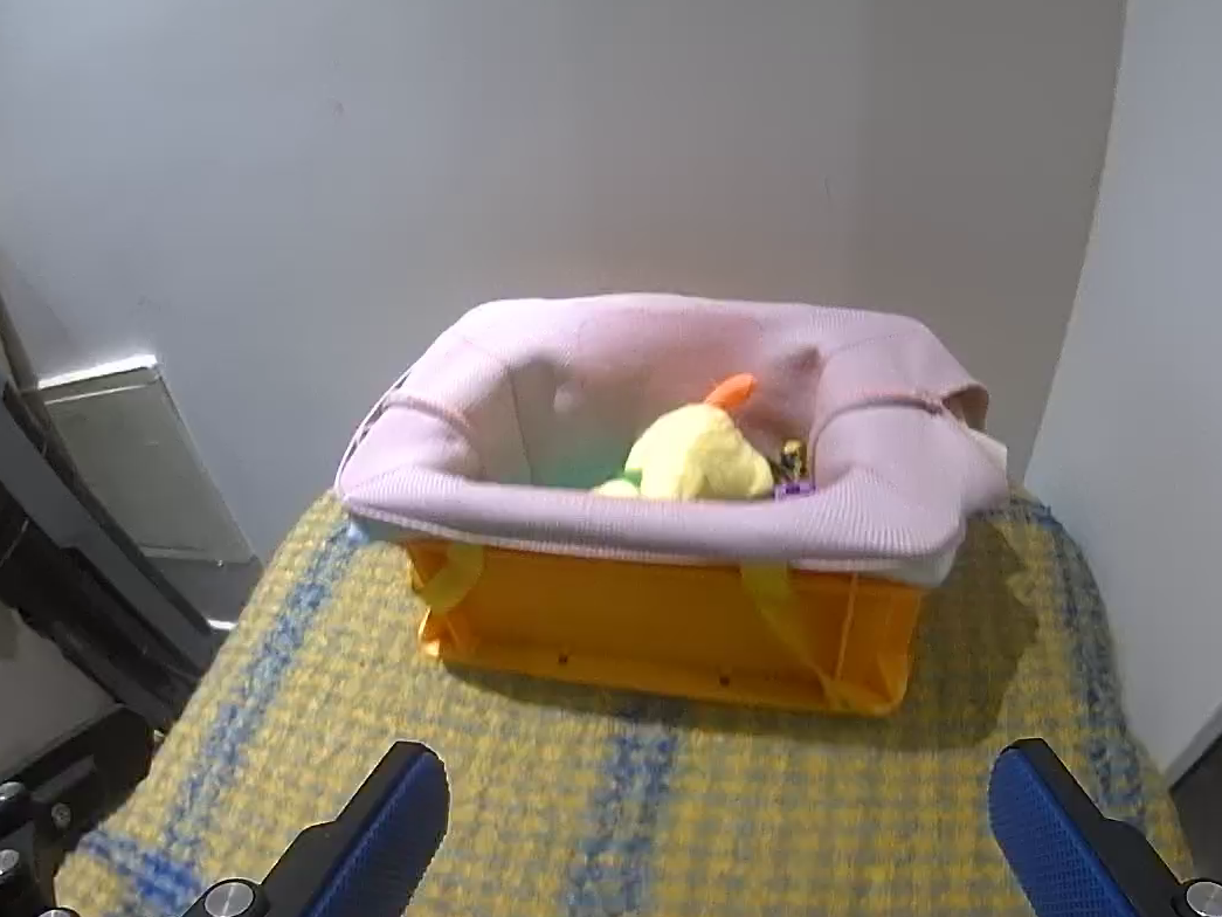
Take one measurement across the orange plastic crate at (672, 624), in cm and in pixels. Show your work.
Physical size ≈ 25.7 cm
Edge pixels: (422, 610), (914, 649)
Size in the image = √((914 − 422)² + (649 − 610)²) = 494 px
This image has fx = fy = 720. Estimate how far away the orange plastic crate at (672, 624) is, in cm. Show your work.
Distance = focal length × physical size ÷ size in the image = 720 × 25.7 ÷ 494 = 37.5 cm
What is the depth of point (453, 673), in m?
0.388
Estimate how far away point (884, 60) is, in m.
0.373
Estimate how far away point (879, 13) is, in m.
0.350
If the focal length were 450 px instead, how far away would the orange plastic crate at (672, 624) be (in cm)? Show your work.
Distance = focal length × physical size ÷ size in the image = 450 × 25.7 ÷ 494 = 23.4 cm
